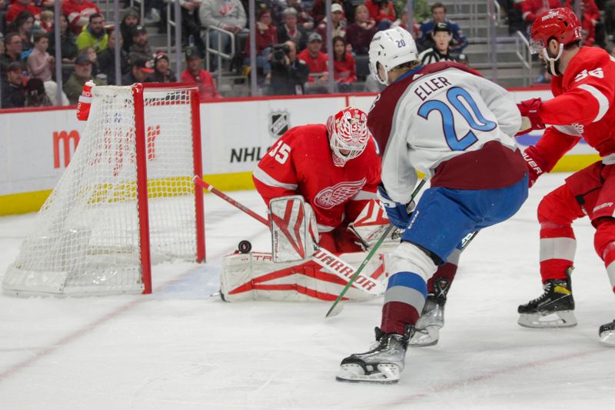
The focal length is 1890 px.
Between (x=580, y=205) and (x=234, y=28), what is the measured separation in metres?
8.86

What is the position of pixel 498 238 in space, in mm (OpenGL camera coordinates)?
(1058, -187, -10445)

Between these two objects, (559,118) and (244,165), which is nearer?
(559,118)

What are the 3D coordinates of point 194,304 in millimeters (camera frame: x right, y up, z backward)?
(-463, -404, -7695)

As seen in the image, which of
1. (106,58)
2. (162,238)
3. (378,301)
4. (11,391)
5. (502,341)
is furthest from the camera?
(106,58)

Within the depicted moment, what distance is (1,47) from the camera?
43.3 ft

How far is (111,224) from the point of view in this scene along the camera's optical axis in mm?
8445

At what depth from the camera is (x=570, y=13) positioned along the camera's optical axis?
6.34 metres

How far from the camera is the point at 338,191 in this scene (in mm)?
7918

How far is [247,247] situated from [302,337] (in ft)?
4.10

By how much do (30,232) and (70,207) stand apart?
0.86 ft

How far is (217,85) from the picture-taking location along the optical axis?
14.9 meters

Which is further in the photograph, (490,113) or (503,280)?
(503,280)

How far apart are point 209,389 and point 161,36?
9501 mm

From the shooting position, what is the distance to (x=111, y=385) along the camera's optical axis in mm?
5441

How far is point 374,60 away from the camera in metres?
5.72

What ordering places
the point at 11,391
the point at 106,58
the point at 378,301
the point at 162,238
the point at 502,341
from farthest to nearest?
the point at 106,58
the point at 162,238
the point at 378,301
the point at 502,341
the point at 11,391

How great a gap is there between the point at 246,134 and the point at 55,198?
6.83 m

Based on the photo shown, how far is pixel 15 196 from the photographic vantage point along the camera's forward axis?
12.8 m

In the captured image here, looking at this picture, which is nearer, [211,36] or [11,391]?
[11,391]

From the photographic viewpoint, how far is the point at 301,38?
51.7 ft

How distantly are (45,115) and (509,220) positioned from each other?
136 inches

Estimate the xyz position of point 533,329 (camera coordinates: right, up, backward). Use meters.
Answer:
(0.80, -0.44, -6.68)
